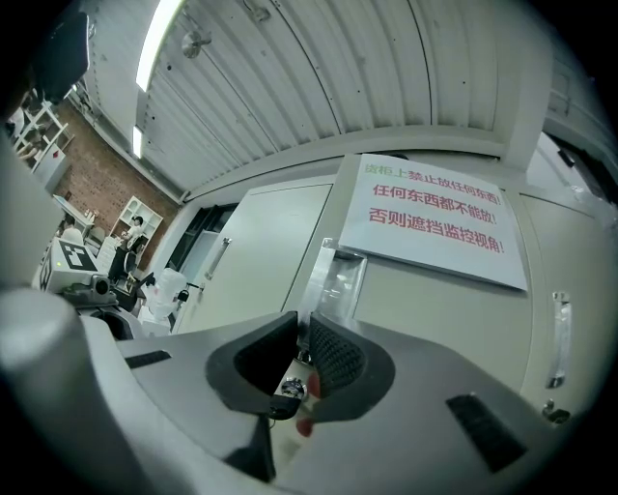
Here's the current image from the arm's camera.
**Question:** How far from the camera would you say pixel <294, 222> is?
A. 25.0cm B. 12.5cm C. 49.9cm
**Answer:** A. 25.0cm

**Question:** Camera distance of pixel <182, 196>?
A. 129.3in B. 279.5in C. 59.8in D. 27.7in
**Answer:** A. 129.3in

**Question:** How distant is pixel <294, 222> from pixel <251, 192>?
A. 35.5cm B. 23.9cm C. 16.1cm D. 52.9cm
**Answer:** B. 23.9cm

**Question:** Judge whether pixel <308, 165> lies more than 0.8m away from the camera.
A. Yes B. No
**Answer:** A. Yes

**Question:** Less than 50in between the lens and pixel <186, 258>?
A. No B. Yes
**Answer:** A. No

